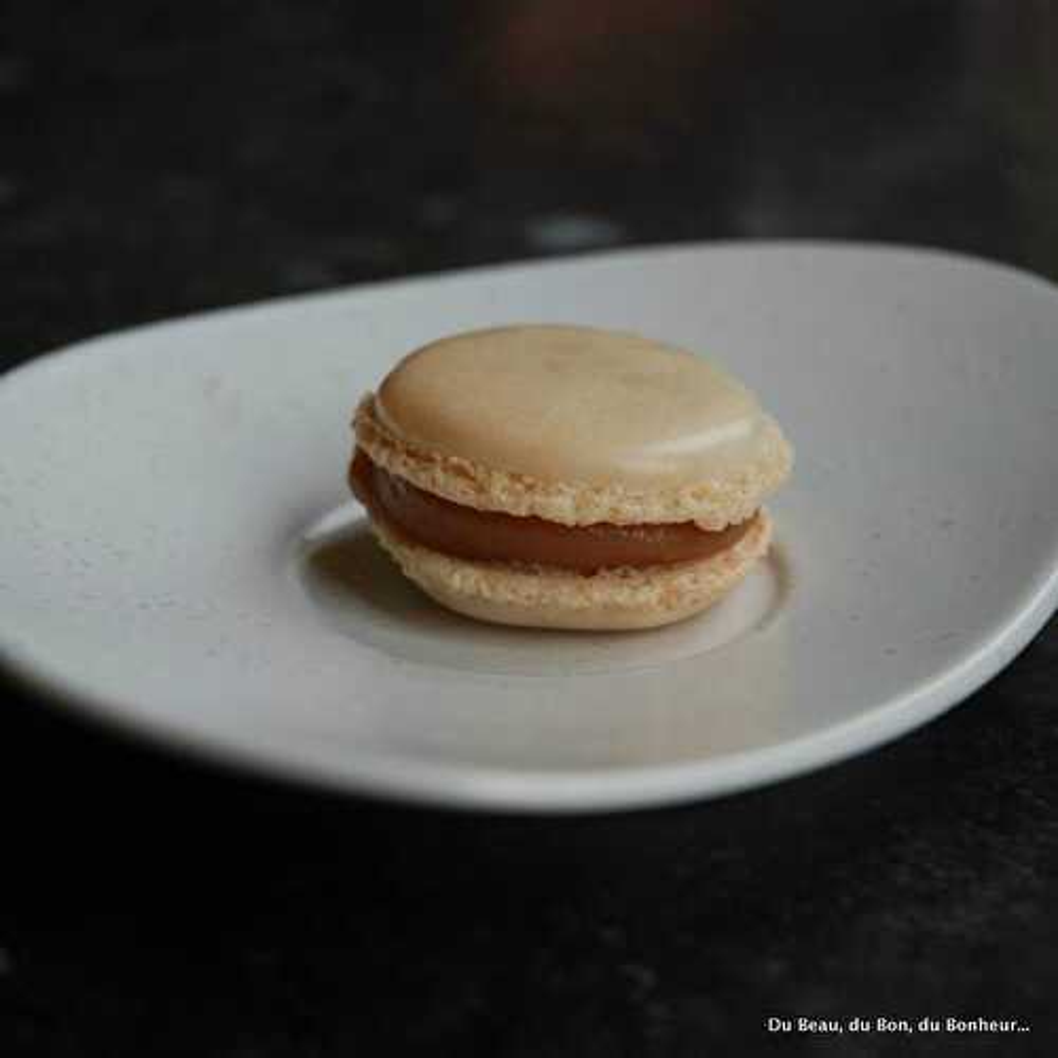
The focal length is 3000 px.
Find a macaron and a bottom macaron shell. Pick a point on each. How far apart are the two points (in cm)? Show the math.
Macaron: at (566, 475), depth ≈ 30.0 cm
Bottom macaron shell: at (576, 591), depth ≈ 30.5 cm
Gap across the image ≈ 1.2 cm
Depth gap = 30.5 - 30.0 = 0.5 cm
Distance = sqrt(gap across the image^2 + depth gap^2) = sqrt(1.2^2 + 0.5^2) = 1.3 cm
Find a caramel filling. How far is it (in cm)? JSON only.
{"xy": [527, 530], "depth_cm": 30.3}
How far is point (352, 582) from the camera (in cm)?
32.1
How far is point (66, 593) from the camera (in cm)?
30.0
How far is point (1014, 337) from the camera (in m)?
0.36
